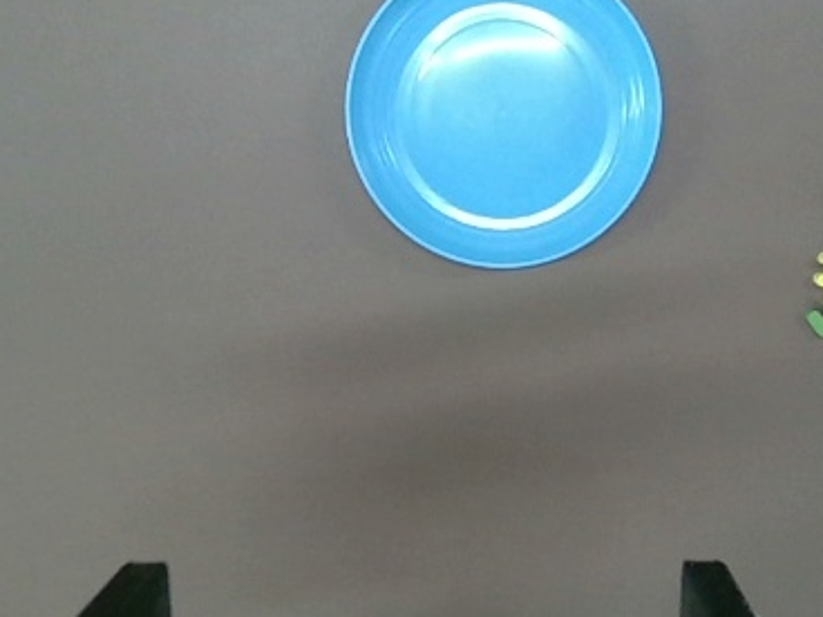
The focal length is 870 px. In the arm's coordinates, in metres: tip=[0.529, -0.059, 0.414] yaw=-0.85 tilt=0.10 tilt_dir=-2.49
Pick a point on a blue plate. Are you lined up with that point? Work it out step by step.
Blue plate: at (504, 86)
Where the gripper would land: (471, 233)
Gap right in the picture ≈ 0.023 m
Gap up in the picture ≈ 0.093 m
Picture right, in the arm's axes = (cos(yaw), sin(yaw)) = (cos(-0.85), sin(-0.85)) = (0.660, -0.751)
Picture up, in the arm's axes = (-sin(yaw), cos(yaw)) = (0.751, 0.660)
Move = gap right × picture right + gap up × picture up = 0.023 × (0.660, -0.751) + 0.093 × (0.751, 0.660) = (0.085, 0.044) m
New position = tip + move = (0.529, -0.059) + (0.085, 0.044) = (0.614, -0.015) m
Distance to move = √(0.085² + 0.044²) = 0.096 m
Lined up (within 0.02 m)? 0.096 ≥ 0.02, so no
